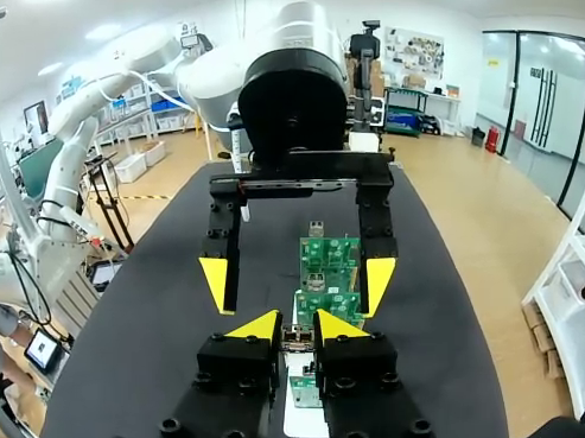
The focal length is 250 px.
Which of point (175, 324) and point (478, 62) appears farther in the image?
point (478, 62)

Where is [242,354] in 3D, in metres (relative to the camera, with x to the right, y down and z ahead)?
(-0.017, 0.045, 0.074)

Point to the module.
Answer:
(294, 340)

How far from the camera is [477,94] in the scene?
3.206 metres

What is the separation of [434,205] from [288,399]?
2022 mm

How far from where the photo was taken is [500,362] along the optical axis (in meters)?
0.741

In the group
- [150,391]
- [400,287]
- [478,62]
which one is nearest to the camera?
[150,391]

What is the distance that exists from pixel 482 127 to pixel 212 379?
511.1 centimetres

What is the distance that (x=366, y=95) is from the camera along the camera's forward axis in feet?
7.155

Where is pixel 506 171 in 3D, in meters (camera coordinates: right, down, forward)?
(2.840, -0.659, 2.414)

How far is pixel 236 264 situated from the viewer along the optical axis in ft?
0.548

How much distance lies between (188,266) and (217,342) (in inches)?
16.12

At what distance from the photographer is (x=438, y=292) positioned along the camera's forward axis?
355 mm

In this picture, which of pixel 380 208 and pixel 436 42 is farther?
pixel 436 42

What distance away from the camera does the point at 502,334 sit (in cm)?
86.0

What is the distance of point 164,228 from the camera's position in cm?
55.6

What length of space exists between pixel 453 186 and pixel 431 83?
246.7 centimetres

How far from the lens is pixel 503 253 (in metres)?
1.318
